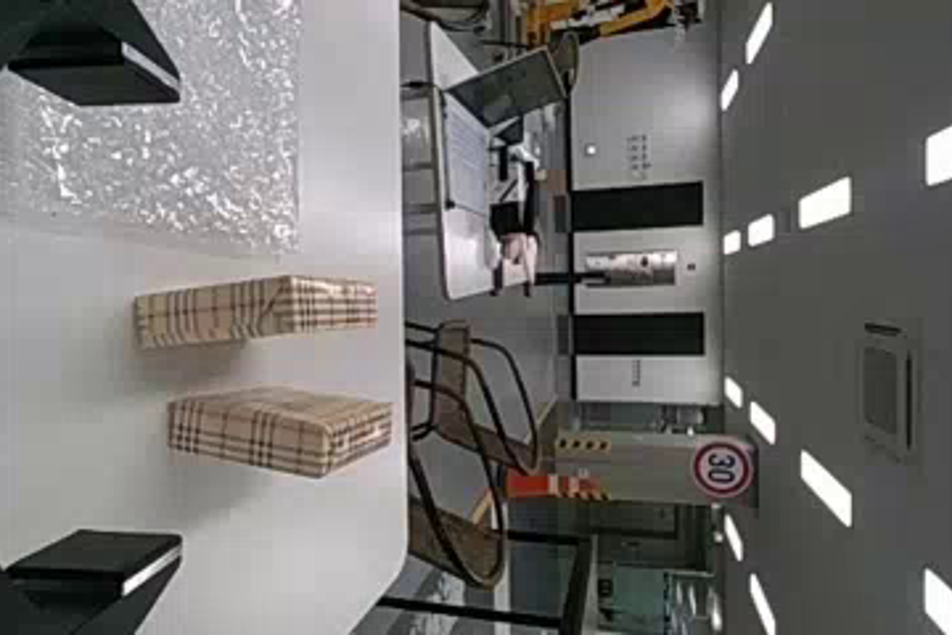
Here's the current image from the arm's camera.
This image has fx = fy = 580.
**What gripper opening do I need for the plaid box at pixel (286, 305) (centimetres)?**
2.9 cm.

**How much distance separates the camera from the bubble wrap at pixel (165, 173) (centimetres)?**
35.4 cm.

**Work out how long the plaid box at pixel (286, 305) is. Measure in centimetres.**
13.8 cm.

